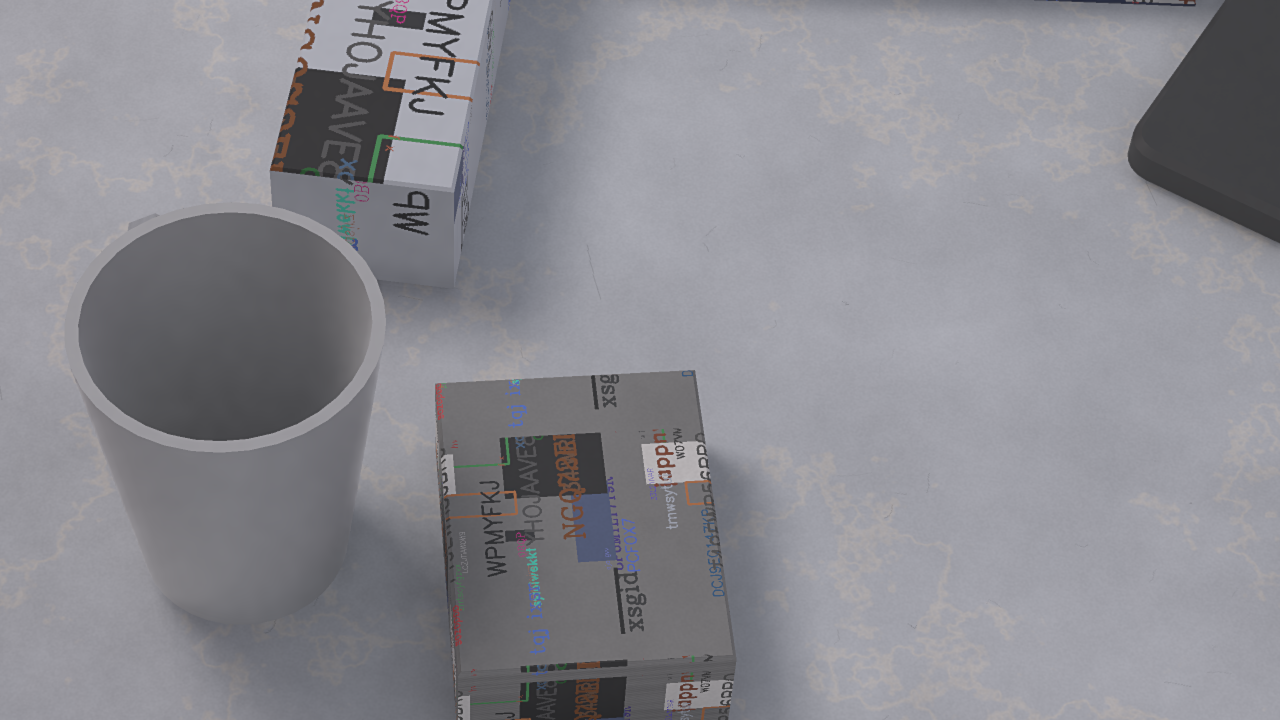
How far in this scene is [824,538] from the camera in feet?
2.43

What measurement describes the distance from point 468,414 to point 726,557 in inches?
2.83

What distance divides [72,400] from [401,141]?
104 millimetres

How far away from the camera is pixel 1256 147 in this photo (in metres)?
0.81

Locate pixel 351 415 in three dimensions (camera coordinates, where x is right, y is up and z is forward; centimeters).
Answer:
(-6.3, -1.2, 66.2)

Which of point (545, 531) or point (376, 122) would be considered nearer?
point (545, 531)

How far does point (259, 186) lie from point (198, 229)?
11.4cm

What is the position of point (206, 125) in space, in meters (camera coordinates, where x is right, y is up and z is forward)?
(-0.116, 0.063, 0.813)

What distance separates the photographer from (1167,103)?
81.9 cm

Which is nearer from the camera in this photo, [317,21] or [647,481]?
[647,481]

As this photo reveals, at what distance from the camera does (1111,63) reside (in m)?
0.84

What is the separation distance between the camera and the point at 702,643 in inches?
27.05

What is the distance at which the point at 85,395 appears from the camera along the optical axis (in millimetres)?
655

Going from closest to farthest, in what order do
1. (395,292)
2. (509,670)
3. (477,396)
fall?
(509,670), (477,396), (395,292)

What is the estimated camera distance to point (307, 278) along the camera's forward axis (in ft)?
2.28

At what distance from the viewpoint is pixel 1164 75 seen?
2.763ft

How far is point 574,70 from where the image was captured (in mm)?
832

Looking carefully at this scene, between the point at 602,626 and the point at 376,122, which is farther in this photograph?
the point at 376,122

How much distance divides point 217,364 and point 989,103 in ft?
0.78

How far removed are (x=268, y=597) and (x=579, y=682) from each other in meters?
0.08

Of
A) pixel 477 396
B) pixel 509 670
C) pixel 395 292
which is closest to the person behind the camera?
pixel 509 670

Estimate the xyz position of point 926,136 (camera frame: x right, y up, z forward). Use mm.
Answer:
(77, 60, 824)
